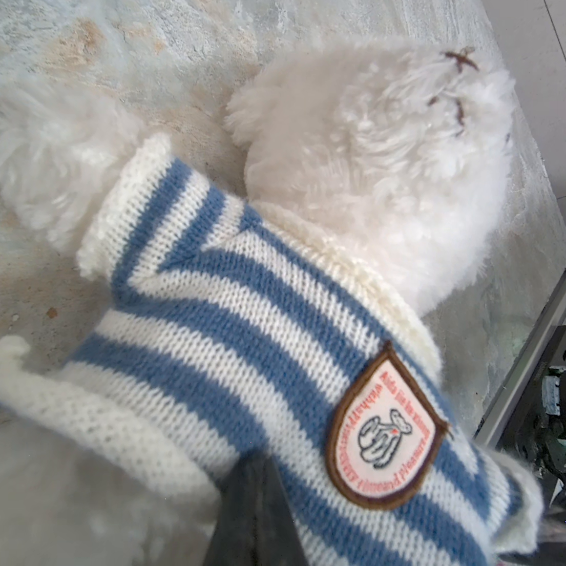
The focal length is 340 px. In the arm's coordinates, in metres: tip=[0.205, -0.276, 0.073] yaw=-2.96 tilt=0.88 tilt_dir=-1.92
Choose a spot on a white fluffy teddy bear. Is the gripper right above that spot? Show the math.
White fluffy teddy bear: at (261, 344)
Spot straight below the gripper: (168, 440)
Gap right in the image: about -0.003 m
Gap up in the image: about 0.032 m
Image right, in the arm's axes = (cos(yaw), sin(yaw)) = (cos(-2.96), sin(-2.96)) = (-0.984, -0.181)
Image up, in the arm's axes = (-sin(yaw), cos(yaw)) = (0.181, -0.984)
Move = gap right * image right + gap up * image up = -0.003 * (-0.984, -0.181) + 0.032 * (0.181, -0.984) = (0.009, -0.031) m
New position = tip + move = (0.205, -0.276) + (0.009, -0.031) = (0.214, -0.307) m
Distance to move = sqrt(0.009^2 + (-0.031)^2) = 0.032 m
Lined up (within 0.02 m)? 0.032 >= 0.02, so no
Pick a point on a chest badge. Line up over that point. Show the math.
Chest badge: at (388, 430)
Spot straight below the gripper: (168, 440)
Gap right in the image: about 0.032 m
Gap up in the image: about 0.011 m
Image right, in the arm's axes = (cos(yaw), sin(yaw)) = (cos(-2.96), sin(-2.96)) = (-0.984, -0.181)
Image up, in the arm's axes = (-sin(yaw), cos(yaw)) = (0.181, -0.984)
Move = gap right * image right + gap up * image up = 0.032 * (-0.984, -0.181) + 0.011 * (0.181, -0.984) = (-0.029, -0.017) m
New position = tip + move = (0.205, -0.276) + (-0.029, -0.017) = (0.176, -0.293) m
Distance to move = sqrt((-0.029)^2 + (-0.017)^2) = 0.034 m
Already lined up (within 0.02 m)? 0.034 >= 0.02, so no
